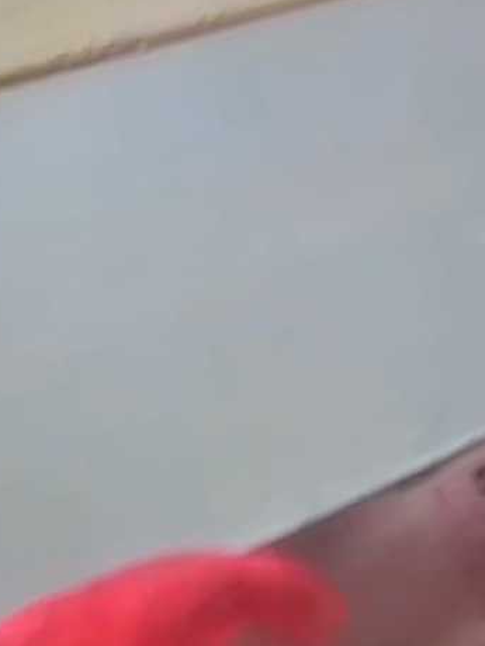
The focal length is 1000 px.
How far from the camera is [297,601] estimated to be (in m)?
0.316

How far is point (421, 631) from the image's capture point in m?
0.412

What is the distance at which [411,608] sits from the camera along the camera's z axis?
0.417 meters

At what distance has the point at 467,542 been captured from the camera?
17.21 inches

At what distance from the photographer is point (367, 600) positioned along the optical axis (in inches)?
16.41

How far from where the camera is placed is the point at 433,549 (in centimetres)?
43.4

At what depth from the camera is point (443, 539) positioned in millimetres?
437
